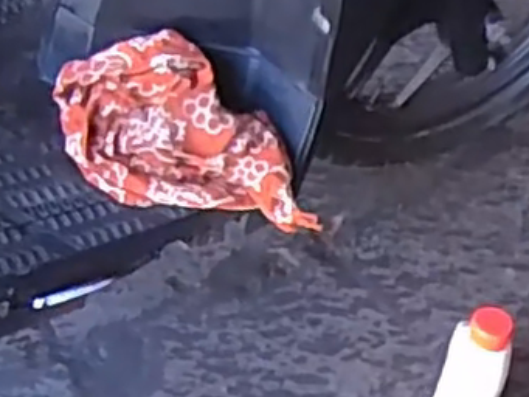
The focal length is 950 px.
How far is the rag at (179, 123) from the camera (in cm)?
70.6
